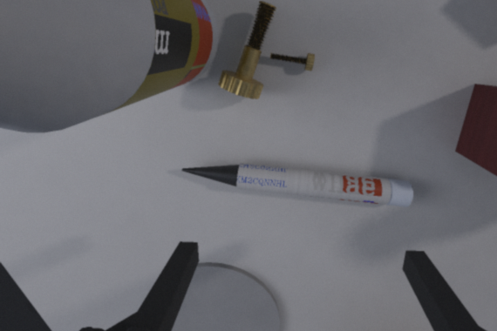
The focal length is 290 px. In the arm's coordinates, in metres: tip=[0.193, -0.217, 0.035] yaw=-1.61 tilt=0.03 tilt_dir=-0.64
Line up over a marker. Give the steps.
Marker: at (309, 183)
Where the gripper would land: (294, 190)
Error right in the image ≈ 0.008 m
Error up in the image ≈ 0.013 m
Image right, in the arm's axes = (cos(yaw), sin(yaw)) = (cos(-1.61), sin(-1.61)) = (-0.039, -0.999)
Image up, in the arm's axes = (-sin(yaw), cos(yaw)) = (0.999, -0.039)
Move = error right × image right + error up × image up = 0.008 × (-0.039, -0.999) + 0.013 × (0.999, -0.039) = (0.013, -0.008) m
Target = tip + move = (0.193, -0.217) + (0.013, -0.008) = (0.206, -0.225) m
Length of the move = √(0.013² + (-0.008)²) = 0.015 m
Lined up before the move (within 0.02 m)? 0.015 < 0.02, so yes
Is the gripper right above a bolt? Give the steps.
Bolt: at (296, 59)
Where the gripper would land: (294, 190)
Error right in the image ≈ -0.002 m
Error up in the image ≈ 0.085 m
Image right, in the arm's axes = (cos(yaw), sin(yaw)) = (cos(-1.61), sin(-1.61)) = (-0.039, -0.999)
Image up, in the arm's axes = (-sin(yaw), cos(yaw)) = (0.999, -0.039)
Move = error right × image right + error up × image up = -0.002 × (-0.039, -0.999) + 0.085 × (0.999, -0.039) = (0.085, -0.001) m
Target = tip + move = (0.193, -0.217) + (0.085, -0.001) = (0.278, -0.218) m
Length of the move = √(0.085² + (-0.001)²) = 0.085 m
Lined up (within 0.02 m)? 0.085 ≥ 0.02, so no
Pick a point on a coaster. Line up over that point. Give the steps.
Coaster: at (227, 305)
Where the gripper would land: (294, 190)
Error right in the image ≈ -0.045 m
Error up in the image ≈ -0.093 m
Image right, in the arm's axes = (cos(yaw), sin(yaw)) = (cos(-1.61), sin(-1.61)) = (-0.039, -0.999)
Image up, in the arm's axes = (-sin(yaw), cos(yaw)) = (0.999, -0.039)
Move = error right × image right + error up × image up = -0.045 × (-0.039, -0.999) + (-0.093) × (0.999, -0.039) = (-0.091, 0.049) m
Target = tip + move = (0.193, -0.217) + (-0.091, 0.049) = (0.102, -0.168) m
Length of the move = √((-0.091)² + 0.049²) = 0.103 m
Lined up before the move (within 0.02 m)? 0.103 ≥ 0.02, so no
